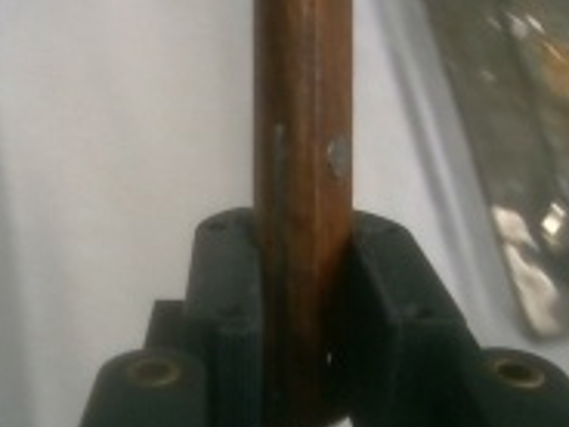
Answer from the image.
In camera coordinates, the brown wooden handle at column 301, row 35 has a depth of 8.5 centimetres.
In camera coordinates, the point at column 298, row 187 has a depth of 8.6 centimetres.
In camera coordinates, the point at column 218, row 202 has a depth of 18.3 centimetres.
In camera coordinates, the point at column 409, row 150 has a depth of 23.4 centimetres.
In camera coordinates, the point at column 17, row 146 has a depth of 15.5 centimetres.
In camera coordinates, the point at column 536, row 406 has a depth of 6.5 centimetres.
